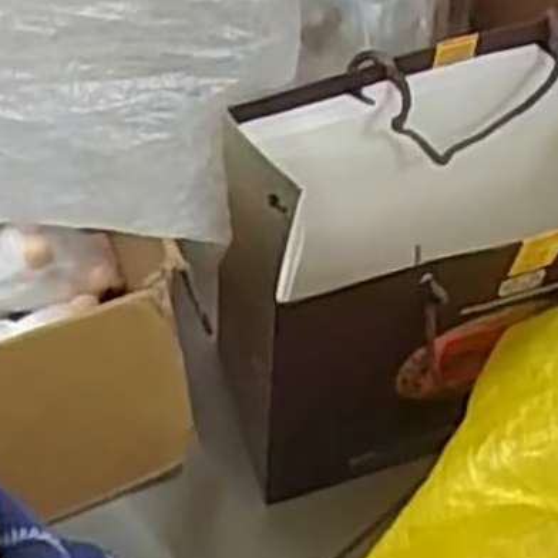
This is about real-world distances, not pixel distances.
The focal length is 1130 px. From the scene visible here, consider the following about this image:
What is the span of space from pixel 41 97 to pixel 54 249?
13.63 inches

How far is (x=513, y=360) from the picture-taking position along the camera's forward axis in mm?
587

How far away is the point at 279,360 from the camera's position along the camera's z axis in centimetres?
58.2

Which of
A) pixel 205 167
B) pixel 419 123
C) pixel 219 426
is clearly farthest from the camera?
pixel 219 426

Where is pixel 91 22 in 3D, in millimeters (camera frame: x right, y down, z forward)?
(-74, -101, 438)

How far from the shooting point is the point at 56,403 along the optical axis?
569 mm

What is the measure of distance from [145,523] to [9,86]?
1.397 ft

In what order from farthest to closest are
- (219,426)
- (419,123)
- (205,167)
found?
(219,426), (419,123), (205,167)

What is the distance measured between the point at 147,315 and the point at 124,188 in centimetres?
8.0

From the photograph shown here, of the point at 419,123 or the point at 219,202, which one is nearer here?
the point at 219,202

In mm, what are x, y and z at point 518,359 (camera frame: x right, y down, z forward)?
(123, 41, 585)

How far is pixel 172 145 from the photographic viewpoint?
19.73 inches

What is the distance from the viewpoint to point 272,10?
52.3cm

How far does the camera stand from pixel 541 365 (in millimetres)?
568

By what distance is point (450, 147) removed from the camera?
0.68 meters

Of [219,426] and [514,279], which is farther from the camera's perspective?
[219,426]

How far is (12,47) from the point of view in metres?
0.42

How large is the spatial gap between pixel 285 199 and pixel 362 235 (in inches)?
5.72

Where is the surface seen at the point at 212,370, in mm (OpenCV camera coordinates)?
(-45, 61, 774)

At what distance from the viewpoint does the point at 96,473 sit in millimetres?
610

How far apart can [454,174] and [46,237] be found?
11.08 inches

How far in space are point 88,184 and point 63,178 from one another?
0.01m
